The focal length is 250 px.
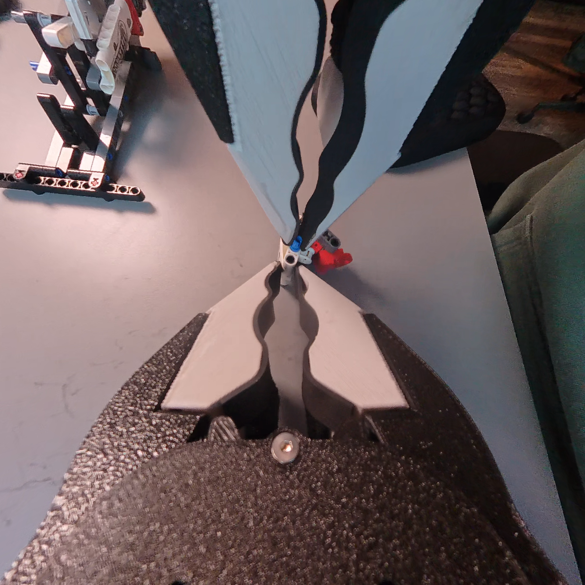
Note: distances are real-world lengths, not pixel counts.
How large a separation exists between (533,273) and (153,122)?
0.324 meters

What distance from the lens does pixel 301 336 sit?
0.162 m

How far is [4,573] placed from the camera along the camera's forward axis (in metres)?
0.112

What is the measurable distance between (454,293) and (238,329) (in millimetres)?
170

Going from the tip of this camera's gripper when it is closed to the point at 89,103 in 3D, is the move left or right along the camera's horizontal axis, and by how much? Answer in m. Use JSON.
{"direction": "left", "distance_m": 0.162}

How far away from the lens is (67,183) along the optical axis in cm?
17.1

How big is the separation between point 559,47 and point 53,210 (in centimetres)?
290.3

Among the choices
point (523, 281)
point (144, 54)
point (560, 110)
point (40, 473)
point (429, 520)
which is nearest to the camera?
point (429, 520)

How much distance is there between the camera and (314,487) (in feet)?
0.152

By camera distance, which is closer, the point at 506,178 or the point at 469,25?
the point at 469,25

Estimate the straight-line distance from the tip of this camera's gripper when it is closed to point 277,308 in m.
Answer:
0.031

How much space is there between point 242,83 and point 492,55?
2.66 inches

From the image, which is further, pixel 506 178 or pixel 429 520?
pixel 506 178

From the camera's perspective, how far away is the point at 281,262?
14.7 cm

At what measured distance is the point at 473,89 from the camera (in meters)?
0.234

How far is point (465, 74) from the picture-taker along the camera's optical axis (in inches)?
2.72

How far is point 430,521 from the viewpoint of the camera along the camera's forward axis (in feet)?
0.139

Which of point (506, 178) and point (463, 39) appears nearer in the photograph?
point (463, 39)

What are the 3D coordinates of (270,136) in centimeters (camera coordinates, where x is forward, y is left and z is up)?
(7.7, 0.7, 4.9)

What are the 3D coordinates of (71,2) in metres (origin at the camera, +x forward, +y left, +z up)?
(0.140, 0.126, 0.165)

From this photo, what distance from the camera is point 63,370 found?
0.142 meters

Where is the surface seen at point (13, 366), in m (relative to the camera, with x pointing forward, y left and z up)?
(0.141, 0.160, -0.042)

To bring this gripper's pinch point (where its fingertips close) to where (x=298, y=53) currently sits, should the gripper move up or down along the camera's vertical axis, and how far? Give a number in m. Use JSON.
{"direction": "up", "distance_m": 0.045}

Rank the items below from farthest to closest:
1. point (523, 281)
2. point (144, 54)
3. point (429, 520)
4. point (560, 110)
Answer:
1. point (560, 110)
2. point (144, 54)
3. point (523, 281)
4. point (429, 520)

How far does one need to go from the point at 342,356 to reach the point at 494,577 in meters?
0.049

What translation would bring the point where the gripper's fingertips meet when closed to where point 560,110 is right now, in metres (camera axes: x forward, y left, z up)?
(1.252, -1.533, 1.029)

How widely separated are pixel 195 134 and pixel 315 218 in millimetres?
173
